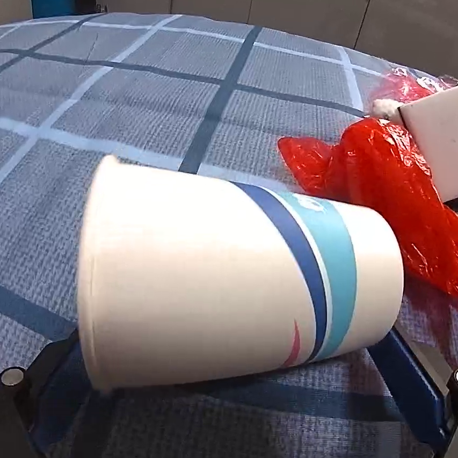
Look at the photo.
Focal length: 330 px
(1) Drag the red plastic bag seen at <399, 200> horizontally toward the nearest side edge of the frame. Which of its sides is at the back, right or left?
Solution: left
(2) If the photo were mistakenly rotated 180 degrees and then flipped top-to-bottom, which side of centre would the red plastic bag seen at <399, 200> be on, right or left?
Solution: left
